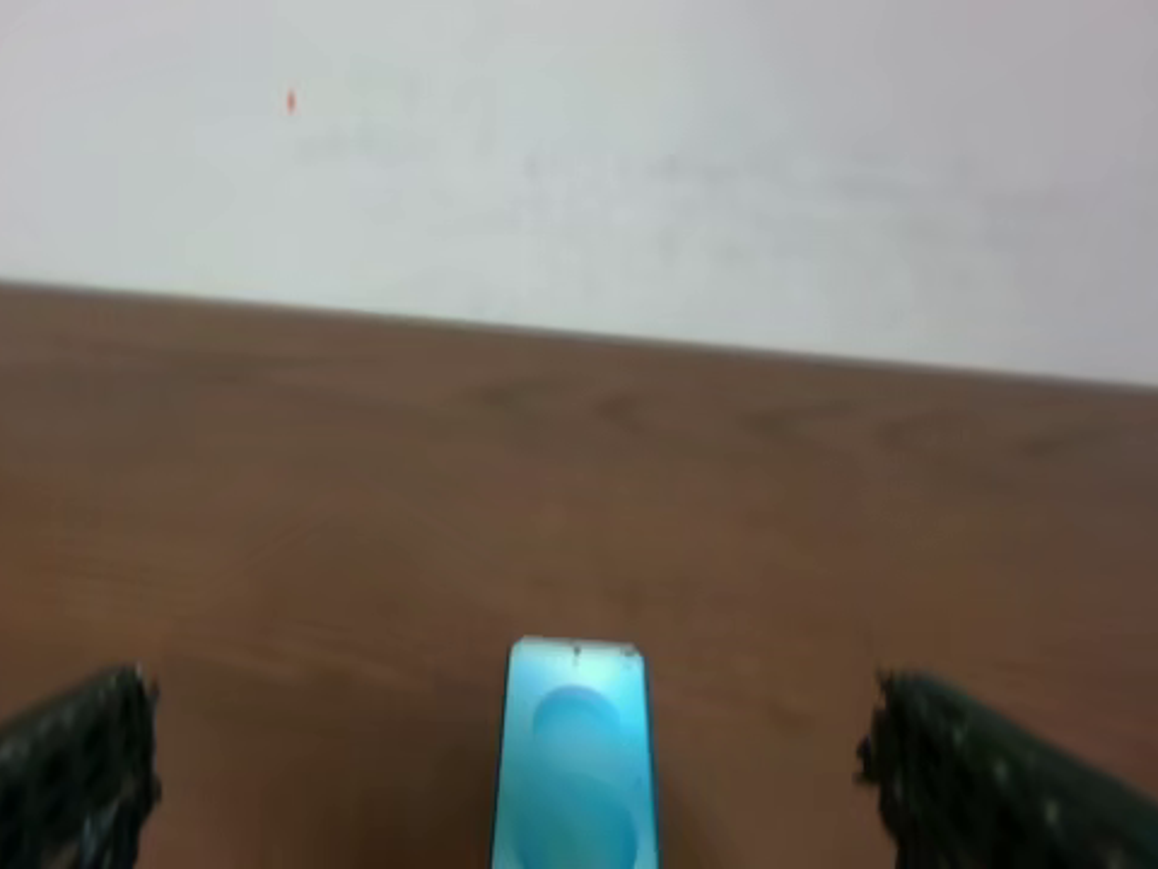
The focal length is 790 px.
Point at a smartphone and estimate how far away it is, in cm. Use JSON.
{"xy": [577, 751], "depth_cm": 34.9}
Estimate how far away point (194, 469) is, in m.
0.491
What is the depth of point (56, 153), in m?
0.599
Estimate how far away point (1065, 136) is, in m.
0.543
